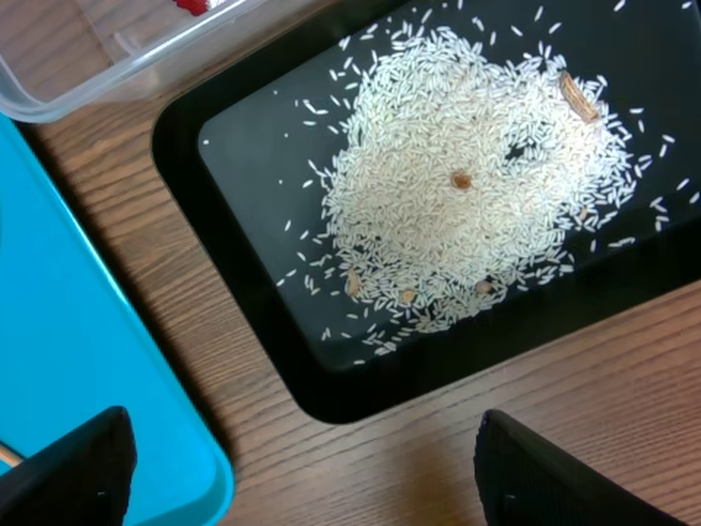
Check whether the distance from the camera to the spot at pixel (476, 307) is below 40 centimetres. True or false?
True.
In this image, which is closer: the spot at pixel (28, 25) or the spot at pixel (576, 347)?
The spot at pixel (28, 25).
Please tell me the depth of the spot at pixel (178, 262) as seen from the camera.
27.3 centimetres.
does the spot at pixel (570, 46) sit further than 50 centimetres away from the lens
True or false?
False.
